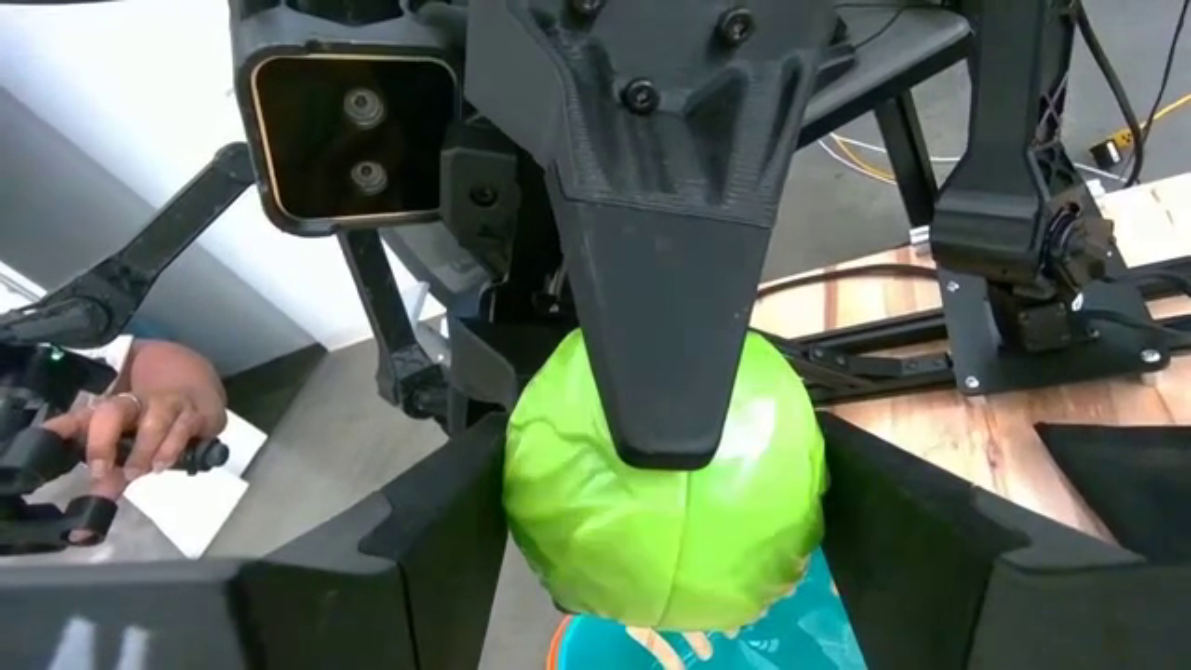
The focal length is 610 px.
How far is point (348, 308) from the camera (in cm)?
360.7
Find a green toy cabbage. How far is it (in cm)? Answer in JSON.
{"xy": [663, 549], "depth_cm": 8.2}
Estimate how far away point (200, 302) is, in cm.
356.5
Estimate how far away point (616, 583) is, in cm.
8.5
